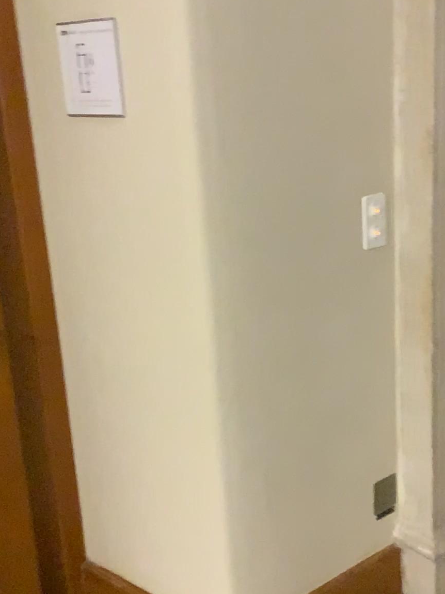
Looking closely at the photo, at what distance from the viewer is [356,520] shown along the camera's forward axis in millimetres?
2354

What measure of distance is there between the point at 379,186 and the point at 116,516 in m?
1.17

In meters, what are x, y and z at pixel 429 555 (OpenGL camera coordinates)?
(0.60, -0.75, -2.36)

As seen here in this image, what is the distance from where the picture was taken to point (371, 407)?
2.32 metres

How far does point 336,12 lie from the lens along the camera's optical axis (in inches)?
76.6

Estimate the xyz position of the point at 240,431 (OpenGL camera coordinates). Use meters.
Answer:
(0.04, -0.33, -2.02)

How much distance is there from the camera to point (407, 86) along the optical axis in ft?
6.77

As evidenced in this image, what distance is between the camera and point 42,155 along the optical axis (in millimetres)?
2158

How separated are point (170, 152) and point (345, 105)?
0.48 metres

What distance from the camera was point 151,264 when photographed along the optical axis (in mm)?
1957

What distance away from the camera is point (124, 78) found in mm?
1854

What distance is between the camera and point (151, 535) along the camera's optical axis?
2249 millimetres

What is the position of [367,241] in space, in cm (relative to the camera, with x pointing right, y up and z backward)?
(39, 15, -219)

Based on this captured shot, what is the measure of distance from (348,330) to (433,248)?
31cm

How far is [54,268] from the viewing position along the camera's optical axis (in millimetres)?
2235
